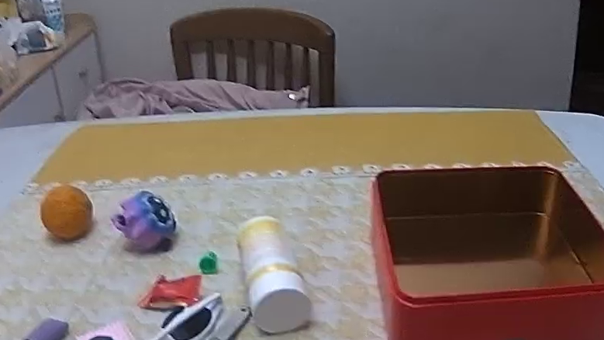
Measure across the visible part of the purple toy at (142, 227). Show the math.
Real span ~ 4.9 cm
Endpoints: (129, 240), (167, 205)
Span in the image = sqrt((167 - 129)**2 + (240 - 205)**2) = 52 px
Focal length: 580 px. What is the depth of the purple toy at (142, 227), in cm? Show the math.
Depth = focal length * real span / span in the image = 580 * 4.9 / 52 = 54.7 cm
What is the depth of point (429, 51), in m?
1.46
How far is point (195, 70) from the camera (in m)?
1.47
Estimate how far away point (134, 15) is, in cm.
139.1
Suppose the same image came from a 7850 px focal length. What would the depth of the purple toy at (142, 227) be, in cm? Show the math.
Depth = focal length * real span / span in the image = 7850 * 4.9 / 52 = 739.7 cm
